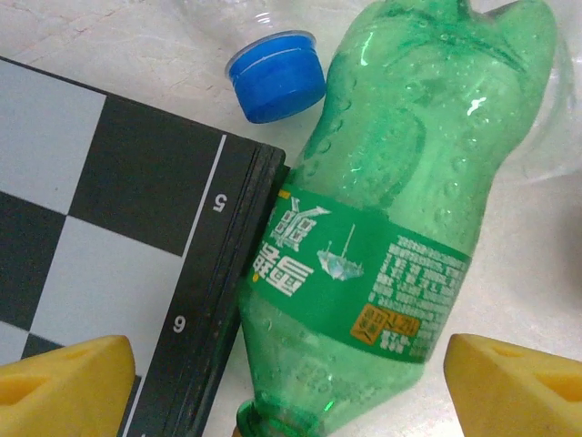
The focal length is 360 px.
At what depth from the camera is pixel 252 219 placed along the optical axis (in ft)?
0.351

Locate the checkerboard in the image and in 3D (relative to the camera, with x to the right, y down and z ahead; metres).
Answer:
[110, 227], at (-0.055, 0.002, 0.112)

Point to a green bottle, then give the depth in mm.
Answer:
(392, 227), 85 mm

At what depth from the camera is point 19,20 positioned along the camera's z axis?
158 millimetres

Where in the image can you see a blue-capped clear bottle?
(273, 73)

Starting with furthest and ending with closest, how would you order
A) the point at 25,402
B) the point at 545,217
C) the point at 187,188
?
the point at 545,217 > the point at 187,188 > the point at 25,402

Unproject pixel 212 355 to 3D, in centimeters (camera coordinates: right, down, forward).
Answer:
(-2.3, 4.2, 10.9)

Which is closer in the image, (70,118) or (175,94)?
(70,118)

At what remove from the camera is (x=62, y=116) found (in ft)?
0.369

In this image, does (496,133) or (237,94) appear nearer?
(496,133)

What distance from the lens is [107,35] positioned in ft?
0.506

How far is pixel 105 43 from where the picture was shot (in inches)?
6.08

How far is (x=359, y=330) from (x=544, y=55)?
0.281ft

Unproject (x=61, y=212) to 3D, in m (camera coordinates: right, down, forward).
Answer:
(-0.072, -0.002, 0.113)

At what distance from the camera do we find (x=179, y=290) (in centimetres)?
11.0

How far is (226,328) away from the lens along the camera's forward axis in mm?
109

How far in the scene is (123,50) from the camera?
0.154 meters

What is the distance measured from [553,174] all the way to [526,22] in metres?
0.073

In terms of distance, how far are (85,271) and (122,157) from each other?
38 mm

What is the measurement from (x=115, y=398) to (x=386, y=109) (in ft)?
0.324
